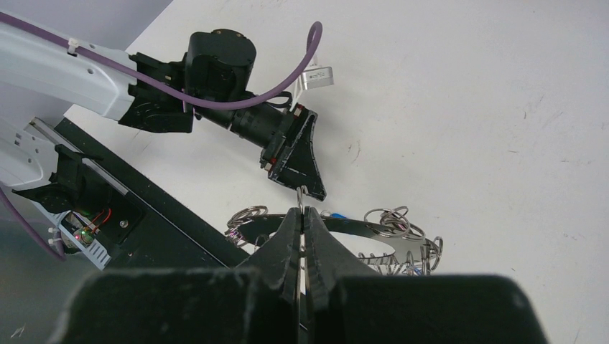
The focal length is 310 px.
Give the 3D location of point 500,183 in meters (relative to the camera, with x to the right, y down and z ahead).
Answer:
(0.288, 0.013, 0.454)

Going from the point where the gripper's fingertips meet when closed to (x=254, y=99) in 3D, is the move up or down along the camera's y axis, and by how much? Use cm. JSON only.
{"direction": "up", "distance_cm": 10.6}

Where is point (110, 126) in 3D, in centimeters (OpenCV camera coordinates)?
(-40.9, -10.2, 64.8)

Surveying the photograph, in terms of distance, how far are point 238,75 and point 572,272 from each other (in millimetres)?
481

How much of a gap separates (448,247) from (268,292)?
0.453m

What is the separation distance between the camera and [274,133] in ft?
1.291

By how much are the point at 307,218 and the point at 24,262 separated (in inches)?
26.88

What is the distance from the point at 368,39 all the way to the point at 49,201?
61.2cm

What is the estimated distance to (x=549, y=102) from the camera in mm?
485

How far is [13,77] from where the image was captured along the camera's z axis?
276mm

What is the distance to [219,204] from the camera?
530 mm

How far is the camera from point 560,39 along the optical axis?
52.1 centimetres

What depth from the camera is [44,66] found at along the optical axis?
0.279 metres

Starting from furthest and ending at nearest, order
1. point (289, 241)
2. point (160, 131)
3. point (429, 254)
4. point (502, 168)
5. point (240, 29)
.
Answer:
point (240, 29)
point (502, 168)
point (429, 254)
point (160, 131)
point (289, 241)

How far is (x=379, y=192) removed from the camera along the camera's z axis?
48.5 cm

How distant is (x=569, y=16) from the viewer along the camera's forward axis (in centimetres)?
53.3

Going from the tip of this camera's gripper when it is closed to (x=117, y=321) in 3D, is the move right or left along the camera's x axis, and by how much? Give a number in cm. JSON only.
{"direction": "left", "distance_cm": 1.7}

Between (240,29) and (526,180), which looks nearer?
(526,180)

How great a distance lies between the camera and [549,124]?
47.2cm

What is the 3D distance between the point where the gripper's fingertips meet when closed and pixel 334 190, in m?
0.355

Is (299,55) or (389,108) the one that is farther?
(299,55)

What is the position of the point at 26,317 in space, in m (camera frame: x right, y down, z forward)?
(-0.466, 0.239, 0.515)

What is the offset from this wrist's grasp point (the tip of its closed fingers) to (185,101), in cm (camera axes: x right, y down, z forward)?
(-13.1, -9.9, 19.3)

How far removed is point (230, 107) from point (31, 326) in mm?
515

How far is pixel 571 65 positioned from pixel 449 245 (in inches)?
14.38

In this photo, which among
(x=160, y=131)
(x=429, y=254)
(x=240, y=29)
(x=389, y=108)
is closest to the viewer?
(x=160, y=131)
